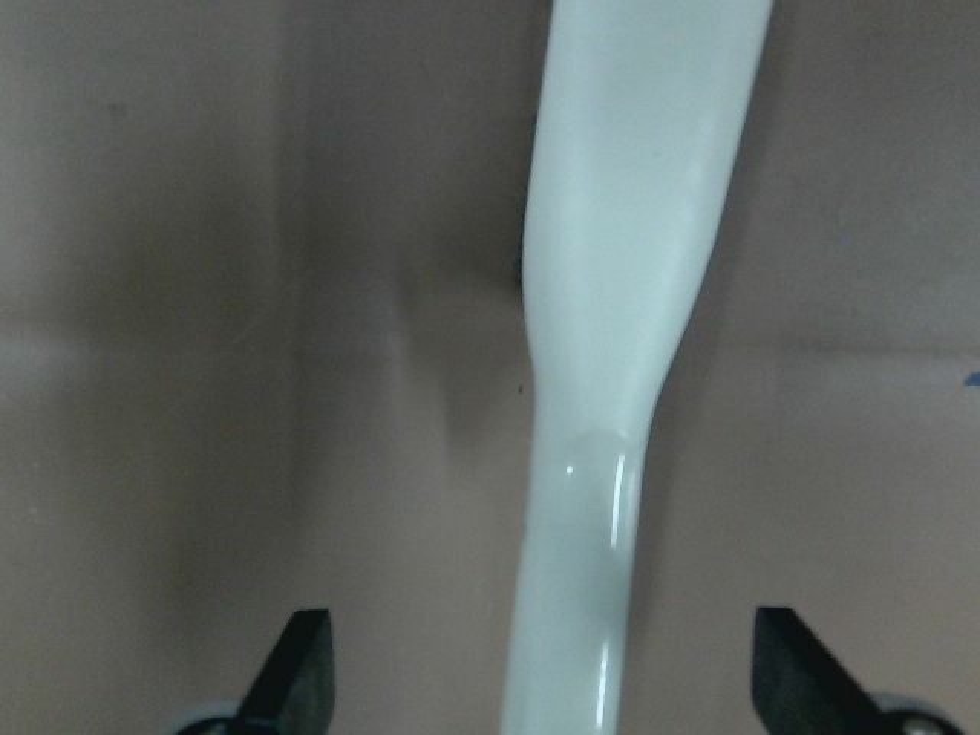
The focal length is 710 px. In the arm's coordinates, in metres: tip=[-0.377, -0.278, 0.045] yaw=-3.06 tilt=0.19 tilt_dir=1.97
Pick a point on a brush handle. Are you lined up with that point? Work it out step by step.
Brush handle: at (648, 77)
Spot straight below the gripper: (548, 623)
Offset right in the picture ≈ 0.015 m
Offset up in the picture ≈ 0.114 m
Picture right, in the arm's axes = (cos(yaw), sin(yaw)) = (cos(-3.06), sin(-3.06)) = (-0.997, -0.082)
Picture up, in the arm's axes = (-sin(yaw), cos(yaw)) = (0.082, -0.997)
Move = offset right * picture right + offset up * picture up = 0.015 * (-0.997, -0.082) + 0.114 * (0.082, -0.997) = (-0.006, -0.115) m
Target = tip + move = (-0.377, -0.278) + (-0.006, -0.115) = (-0.383, -0.393) m
Length of the move = sqrt((-0.006)^2 + (-0.115)^2) = 0.115 m
Lined up (within 0.02 m)? 0.115 >= 0.02, so no
